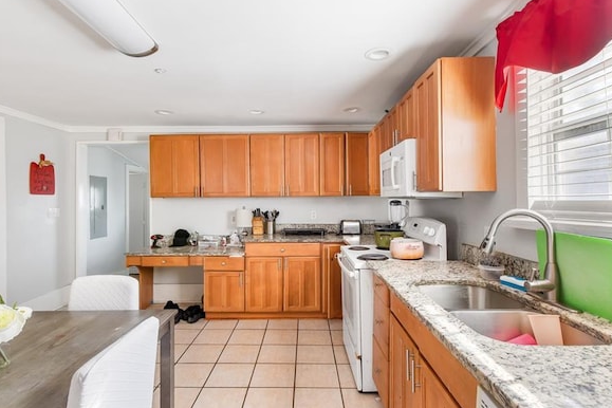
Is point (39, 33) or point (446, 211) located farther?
point (446, 211)

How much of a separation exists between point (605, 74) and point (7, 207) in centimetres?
483

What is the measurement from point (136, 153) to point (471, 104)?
18.4 feet

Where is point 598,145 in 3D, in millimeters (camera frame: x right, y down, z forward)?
(1121, -226, 1208)

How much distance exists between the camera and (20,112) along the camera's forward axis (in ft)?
11.0

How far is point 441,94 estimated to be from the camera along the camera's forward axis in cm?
177

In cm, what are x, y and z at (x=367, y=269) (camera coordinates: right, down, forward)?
(43, 45, 218)

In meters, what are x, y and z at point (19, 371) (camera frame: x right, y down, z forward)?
(-1.04, 0.60, 1.10)

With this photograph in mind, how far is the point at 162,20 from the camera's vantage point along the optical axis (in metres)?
1.65

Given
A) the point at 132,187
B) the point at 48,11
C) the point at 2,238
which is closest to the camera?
the point at 48,11

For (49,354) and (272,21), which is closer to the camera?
(49,354)

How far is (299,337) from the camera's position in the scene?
3.06 metres

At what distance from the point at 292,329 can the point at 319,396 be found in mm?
1158

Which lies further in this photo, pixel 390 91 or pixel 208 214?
pixel 208 214

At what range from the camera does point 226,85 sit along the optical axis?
2595 millimetres

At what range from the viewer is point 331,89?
275cm

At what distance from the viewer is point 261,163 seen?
12.6 feet

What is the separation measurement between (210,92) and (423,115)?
185 cm

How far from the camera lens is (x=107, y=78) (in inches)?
96.0

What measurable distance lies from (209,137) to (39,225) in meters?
2.30

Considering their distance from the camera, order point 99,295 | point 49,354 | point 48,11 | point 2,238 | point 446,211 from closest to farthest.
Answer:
point 49,354, point 48,11, point 99,295, point 446,211, point 2,238

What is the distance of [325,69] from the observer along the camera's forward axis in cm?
232

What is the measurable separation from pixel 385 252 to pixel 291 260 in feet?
4.12
